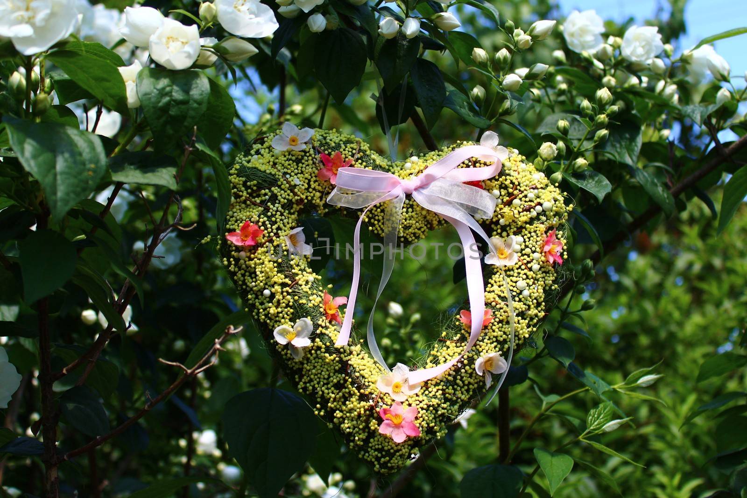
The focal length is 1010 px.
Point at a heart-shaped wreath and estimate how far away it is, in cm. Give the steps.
Pixel: (315, 311)
Opposite edges: (231, 204), (527, 335)
Apparent size = sqrt((527 - 231)**2 + (335 - 204)**2) = 324 px
Real size ~ 23.4 cm
Depth = focal length * real size / apparent size = 1010 * 23.4 / 324 = 72.9 cm
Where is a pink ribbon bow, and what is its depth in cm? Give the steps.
Pixel: (435, 199)
Opposite edges: (388, 369), (444, 157)
Apparent size = sqrt((444 - 388)**2 + (369 - 157)**2) = 219 px
Real size ~ 16.1 cm
Depth = focal length * real size / apparent size = 1010 * 16.1 / 219 = 74.3 cm
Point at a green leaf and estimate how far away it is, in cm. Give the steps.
Pixel: (58, 160)
Opposite edges: (4, 116), (91, 192)
Apparent size = sqrt((91 - 4)**2 + (192 - 116)**2) = 116 px
Real size ~ 6.9 cm
Depth = focal length * real size / apparent size = 1010 * 6.9 / 116 = 60.1 cm
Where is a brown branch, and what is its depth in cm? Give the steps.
Pixel: (160, 396)
Opposite edges: (63, 460), (240, 330)
Apparent size = sqrt((240 - 63)**2 + (460 - 330)**2) = 220 px
Real size ~ 15.2 cm
Depth = focal length * real size / apparent size = 1010 * 15.2 / 220 = 69.8 cm
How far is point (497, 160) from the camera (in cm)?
74.6
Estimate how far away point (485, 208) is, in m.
0.742
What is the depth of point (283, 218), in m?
0.741
